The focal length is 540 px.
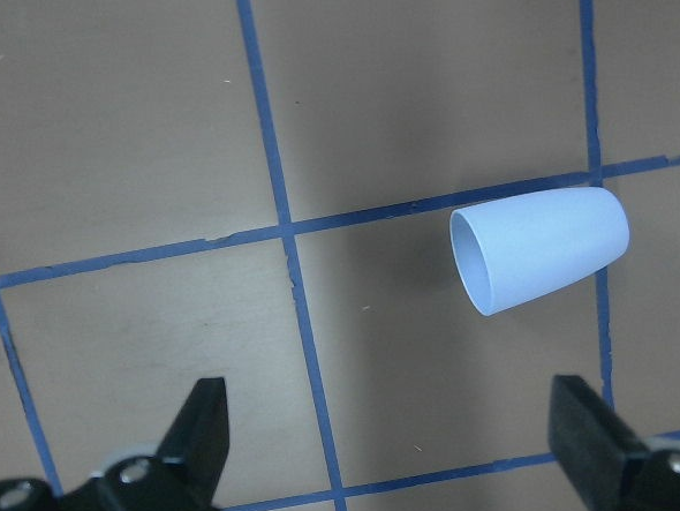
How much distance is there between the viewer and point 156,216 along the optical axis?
1.364 ft

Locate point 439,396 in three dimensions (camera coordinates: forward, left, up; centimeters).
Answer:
(45.0, -8.3, -11.8)

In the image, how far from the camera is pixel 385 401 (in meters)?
0.45

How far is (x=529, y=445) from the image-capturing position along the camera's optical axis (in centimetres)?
46.0

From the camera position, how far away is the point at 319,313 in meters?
0.43

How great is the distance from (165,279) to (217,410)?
0.31 metres

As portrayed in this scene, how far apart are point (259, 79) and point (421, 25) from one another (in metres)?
0.12

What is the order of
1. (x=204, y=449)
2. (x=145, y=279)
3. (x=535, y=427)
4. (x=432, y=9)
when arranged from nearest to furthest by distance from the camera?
(x=204, y=449)
(x=432, y=9)
(x=145, y=279)
(x=535, y=427)

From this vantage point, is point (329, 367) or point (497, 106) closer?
point (497, 106)

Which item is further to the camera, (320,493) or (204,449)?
(320,493)

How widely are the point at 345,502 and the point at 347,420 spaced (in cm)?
8.0

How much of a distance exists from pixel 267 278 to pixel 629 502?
35.8cm

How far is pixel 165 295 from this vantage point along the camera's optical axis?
16.92 inches

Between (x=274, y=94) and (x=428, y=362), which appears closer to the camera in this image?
(x=274, y=94)

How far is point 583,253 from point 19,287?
42.2 cm

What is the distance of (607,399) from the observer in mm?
450

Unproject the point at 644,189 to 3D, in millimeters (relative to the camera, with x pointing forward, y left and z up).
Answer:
(411, -235, 51)

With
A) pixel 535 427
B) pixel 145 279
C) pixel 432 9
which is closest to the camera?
pixel 432 9

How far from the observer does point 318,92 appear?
0.40 m

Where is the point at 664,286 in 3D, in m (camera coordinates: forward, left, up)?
(0.428, -0.261, -0.025)

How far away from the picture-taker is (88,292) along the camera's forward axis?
42.9 centimetres

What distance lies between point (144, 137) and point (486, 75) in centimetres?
25.6

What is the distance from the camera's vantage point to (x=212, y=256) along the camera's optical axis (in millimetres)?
422
